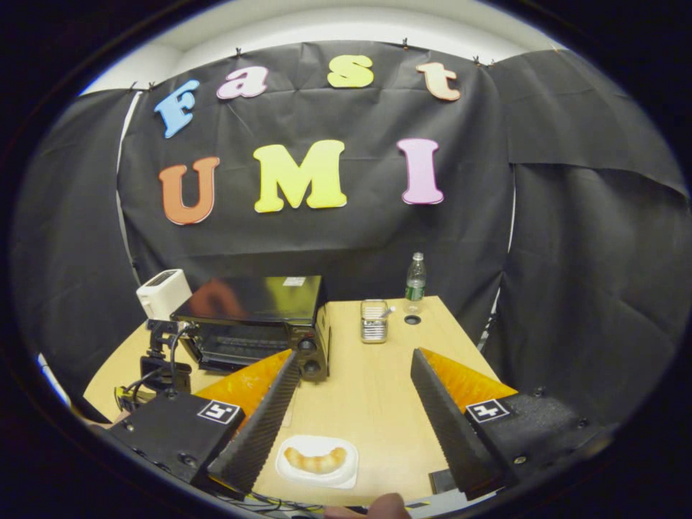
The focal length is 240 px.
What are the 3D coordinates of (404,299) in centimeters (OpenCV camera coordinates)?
(20.2, 15.8, 77.5)

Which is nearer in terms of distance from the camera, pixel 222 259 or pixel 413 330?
pixel 413 330

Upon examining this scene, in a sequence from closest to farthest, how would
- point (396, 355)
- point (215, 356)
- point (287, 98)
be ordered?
point (215, 356) → point (396, 355) → point (287, 98)

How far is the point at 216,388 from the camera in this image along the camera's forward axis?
8.3 cm

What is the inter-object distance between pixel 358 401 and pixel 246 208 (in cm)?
80.6

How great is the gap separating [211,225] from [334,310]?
0.615 metres

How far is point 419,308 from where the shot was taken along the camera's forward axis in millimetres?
713

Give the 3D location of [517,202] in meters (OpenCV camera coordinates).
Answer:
(0.755, -0.291, 0.781)

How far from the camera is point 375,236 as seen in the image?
0.856 m

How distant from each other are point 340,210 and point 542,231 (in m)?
0.818

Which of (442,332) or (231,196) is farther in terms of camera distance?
(231,196)

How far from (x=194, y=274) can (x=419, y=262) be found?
0.885 metres

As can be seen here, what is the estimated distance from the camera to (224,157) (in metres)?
0.731

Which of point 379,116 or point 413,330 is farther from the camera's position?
point 379,116

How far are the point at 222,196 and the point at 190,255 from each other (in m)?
0.309

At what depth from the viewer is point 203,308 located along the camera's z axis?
428 mm

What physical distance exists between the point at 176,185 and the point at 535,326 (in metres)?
1.619

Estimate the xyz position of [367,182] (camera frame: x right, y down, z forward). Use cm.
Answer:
(8.0, -32.6, 80.7)

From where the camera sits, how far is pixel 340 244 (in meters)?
0.861

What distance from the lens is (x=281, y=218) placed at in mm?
834

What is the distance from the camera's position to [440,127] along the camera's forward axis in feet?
2.414

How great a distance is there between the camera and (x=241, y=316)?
0.403 m

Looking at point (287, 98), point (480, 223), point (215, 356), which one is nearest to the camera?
point (215, 356)
